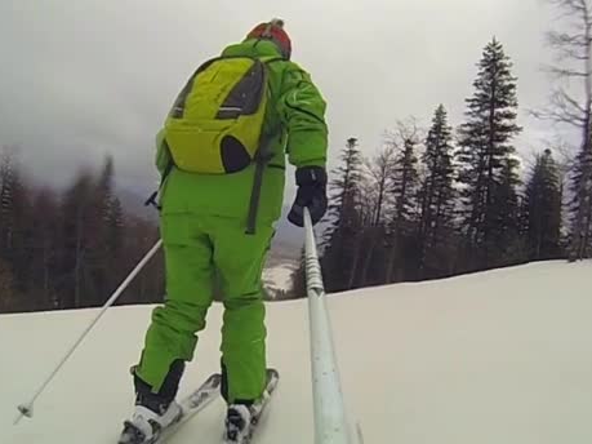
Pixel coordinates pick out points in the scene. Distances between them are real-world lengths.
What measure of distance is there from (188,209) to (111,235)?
2516 cm

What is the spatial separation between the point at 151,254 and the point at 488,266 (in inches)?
788

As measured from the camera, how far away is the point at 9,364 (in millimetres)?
2860

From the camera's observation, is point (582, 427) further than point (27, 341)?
No

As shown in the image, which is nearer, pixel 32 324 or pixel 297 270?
pixel 32 324

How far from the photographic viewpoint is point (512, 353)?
2.53 meters

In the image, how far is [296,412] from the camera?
2.21m

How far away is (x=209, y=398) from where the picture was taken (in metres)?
2.28

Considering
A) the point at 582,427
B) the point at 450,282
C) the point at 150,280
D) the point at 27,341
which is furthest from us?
the point at 150,280

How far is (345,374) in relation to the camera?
2.60 meters

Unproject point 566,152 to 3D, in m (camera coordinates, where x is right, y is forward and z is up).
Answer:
(7.78, 15.52, 1.98)

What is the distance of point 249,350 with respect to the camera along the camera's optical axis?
6.31ft

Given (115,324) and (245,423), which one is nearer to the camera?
(245,423)

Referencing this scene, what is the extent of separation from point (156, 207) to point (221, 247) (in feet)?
1.37

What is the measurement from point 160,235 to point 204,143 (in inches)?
17.7

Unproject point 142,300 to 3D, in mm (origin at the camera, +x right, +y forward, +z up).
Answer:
(-5587, 19843, -2840)

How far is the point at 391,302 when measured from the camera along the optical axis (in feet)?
15.5

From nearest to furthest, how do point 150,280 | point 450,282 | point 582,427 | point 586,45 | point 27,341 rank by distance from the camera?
point 582,427, point 27,341, point 450,282, point 586,45, point 150,280

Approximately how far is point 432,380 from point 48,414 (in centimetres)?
160

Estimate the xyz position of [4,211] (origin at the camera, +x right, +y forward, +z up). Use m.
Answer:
(-12.71, 23.83, 0.48)

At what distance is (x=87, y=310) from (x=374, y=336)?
8.17 ft

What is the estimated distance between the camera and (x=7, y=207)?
23998 millimetres

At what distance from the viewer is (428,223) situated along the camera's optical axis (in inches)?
899
